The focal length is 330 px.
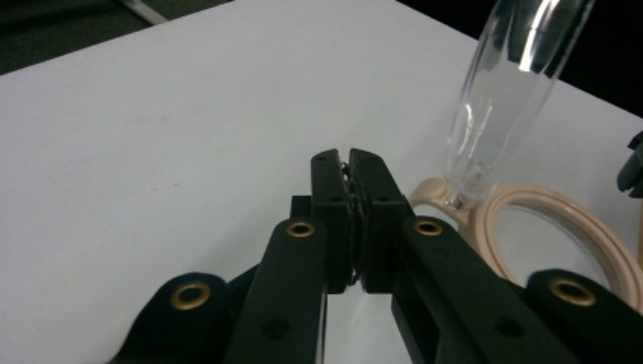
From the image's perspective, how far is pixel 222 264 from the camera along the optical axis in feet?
0.685

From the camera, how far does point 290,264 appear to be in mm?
65

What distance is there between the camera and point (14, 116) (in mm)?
246

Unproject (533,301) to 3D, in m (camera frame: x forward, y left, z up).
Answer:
(0.059, -0.038, -0.022)

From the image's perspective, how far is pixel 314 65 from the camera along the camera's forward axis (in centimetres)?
37.0

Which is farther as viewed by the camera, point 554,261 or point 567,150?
point 567,150

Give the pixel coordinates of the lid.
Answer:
(516,69)

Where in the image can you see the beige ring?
(530, 211)

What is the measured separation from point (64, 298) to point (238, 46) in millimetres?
288

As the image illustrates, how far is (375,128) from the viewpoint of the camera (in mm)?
324

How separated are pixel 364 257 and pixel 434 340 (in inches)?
1.04

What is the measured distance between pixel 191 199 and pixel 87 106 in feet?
0.418

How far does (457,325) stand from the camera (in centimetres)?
5.2

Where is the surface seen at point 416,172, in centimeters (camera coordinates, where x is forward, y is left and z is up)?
(29.8, -8.5, 0.9)

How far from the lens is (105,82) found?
28.8cm

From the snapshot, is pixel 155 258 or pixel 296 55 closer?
pixel 155 258

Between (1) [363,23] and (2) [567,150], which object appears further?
(1) [363,23]

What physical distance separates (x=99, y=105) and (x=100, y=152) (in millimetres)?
54

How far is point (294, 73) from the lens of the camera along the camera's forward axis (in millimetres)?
354
